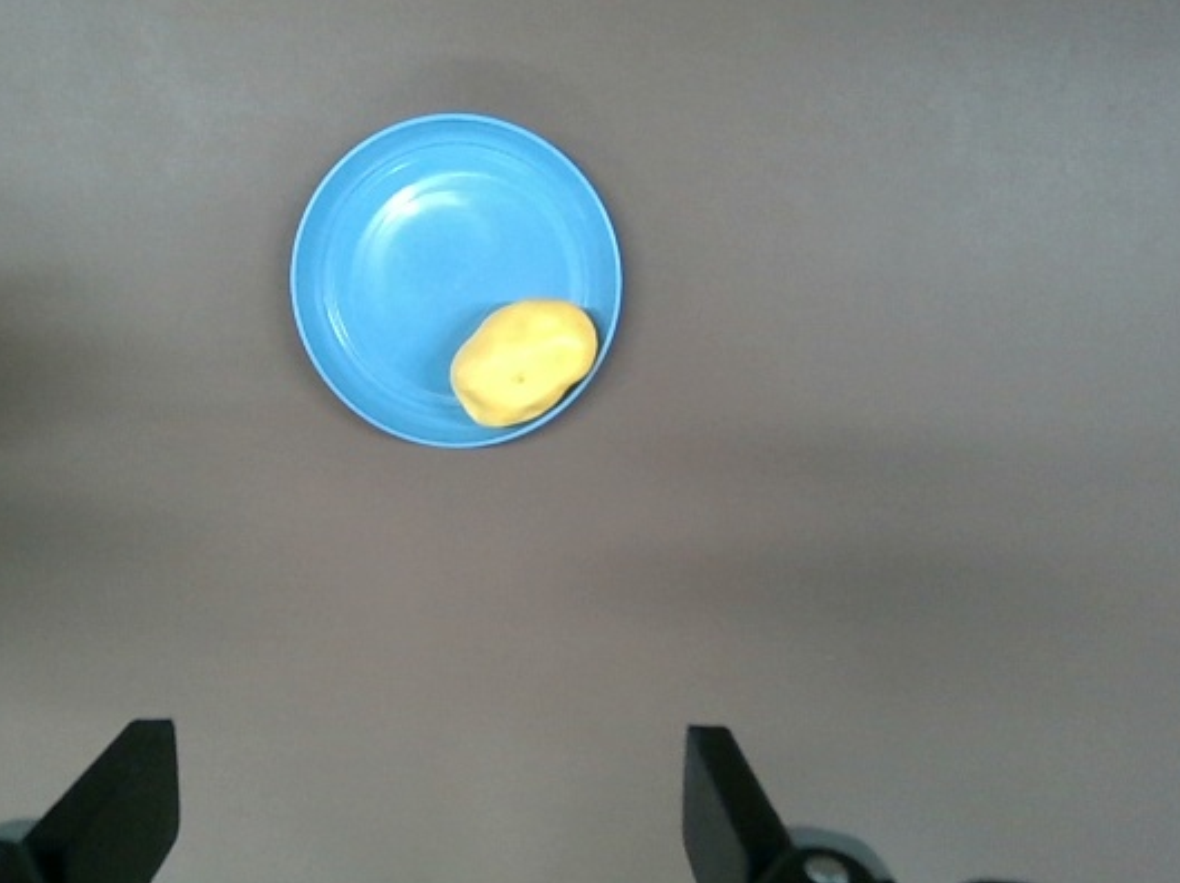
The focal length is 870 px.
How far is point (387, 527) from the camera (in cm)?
57.8
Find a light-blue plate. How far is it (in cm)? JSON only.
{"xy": [449, 219], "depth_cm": 53.1}
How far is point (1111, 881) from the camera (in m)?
0.628
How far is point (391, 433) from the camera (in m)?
0.544
